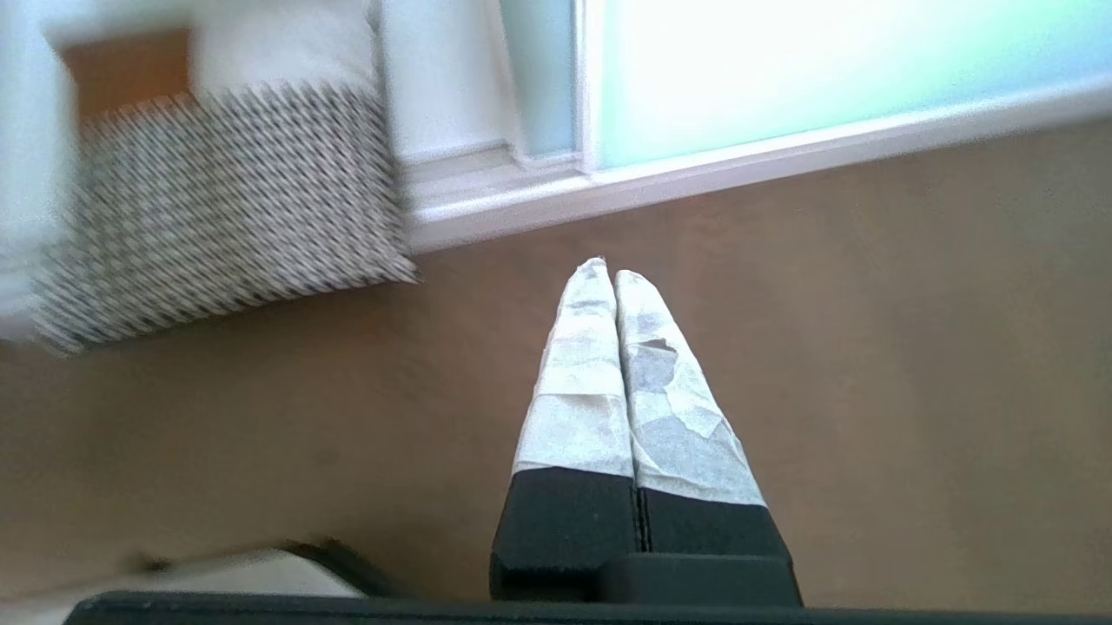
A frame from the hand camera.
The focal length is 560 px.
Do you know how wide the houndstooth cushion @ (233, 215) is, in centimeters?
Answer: About 24 centimeters.
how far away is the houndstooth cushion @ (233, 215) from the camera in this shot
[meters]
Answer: It's 0.61 meters away.
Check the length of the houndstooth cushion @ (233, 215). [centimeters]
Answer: Around 36 centimeters, longest side.
